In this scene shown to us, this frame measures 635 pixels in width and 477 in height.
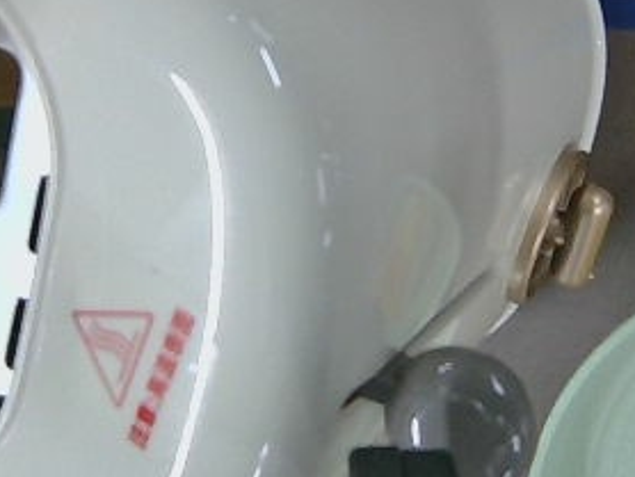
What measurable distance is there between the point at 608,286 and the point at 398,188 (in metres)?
0.156

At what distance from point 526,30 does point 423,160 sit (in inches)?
2.55

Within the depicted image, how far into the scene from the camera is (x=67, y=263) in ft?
0.529

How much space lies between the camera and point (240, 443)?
15.7cm

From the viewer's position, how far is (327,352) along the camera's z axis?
0.153 m

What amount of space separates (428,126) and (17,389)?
0.079 m

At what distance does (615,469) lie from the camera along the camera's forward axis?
0.309 meters

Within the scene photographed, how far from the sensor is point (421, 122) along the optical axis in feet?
0.544

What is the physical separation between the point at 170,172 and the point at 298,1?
0.031 m

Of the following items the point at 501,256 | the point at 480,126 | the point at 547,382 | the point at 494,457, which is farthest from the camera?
the point at 547,382

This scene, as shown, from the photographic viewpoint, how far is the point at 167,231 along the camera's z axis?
15.0 cm

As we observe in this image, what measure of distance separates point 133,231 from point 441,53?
60mm

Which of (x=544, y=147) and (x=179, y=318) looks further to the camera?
(x=544, y=147)

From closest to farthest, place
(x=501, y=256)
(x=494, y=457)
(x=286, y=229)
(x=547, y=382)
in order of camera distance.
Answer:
(x=286, y=229) < (x=494, y=457) < (x=501, y=256) < (x=547, y=382)

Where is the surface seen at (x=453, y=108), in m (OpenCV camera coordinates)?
(0.023, -0.022, 0.176)

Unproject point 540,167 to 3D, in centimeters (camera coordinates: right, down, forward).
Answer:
(4.9, -1.5, 22.9)

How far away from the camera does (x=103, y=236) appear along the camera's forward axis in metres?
0.156

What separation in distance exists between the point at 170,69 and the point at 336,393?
0.176ft

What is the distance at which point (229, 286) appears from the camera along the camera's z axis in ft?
0.486

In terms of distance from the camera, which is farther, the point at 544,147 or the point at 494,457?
the point at 544,147

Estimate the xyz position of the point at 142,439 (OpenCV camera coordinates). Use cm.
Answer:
(-2.6, 3.0, 16.3)

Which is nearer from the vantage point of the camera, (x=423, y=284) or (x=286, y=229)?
(x=286, y=229)

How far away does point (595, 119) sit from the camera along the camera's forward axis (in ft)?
0.864
